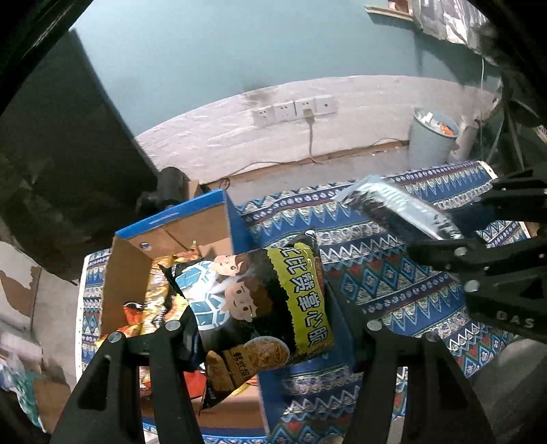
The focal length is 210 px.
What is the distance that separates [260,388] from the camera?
0.473 ft

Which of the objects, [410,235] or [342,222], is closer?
[410,235]

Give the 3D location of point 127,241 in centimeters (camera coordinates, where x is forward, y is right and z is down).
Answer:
(32.1, -26.8, 2.0)

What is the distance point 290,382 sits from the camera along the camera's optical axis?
221mm

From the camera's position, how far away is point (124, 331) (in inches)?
7.55

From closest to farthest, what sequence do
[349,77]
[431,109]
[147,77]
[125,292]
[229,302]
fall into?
[229,302]
[125,292]
[147,77]
[349,77]
[431,109]

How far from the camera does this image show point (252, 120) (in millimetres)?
752

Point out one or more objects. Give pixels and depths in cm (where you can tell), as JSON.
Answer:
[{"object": "grey waste bin", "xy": [431, 137], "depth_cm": 61.0}, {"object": "dark cabinet", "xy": [68, 154]}, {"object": "open blue cardboard box", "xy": [171, 222], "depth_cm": 31.2}]

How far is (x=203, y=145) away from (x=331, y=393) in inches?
35.98

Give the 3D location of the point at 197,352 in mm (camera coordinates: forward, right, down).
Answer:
(68, -29, 48)

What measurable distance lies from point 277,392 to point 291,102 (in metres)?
0.863

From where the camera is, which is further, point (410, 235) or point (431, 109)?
point (431, 109)

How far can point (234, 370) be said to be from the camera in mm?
72

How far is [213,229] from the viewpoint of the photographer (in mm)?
349

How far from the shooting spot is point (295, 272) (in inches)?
3.81

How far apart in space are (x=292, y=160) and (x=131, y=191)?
2.373 feet

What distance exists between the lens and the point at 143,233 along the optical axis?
0.315 m

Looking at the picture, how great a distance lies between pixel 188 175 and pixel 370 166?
870 mm
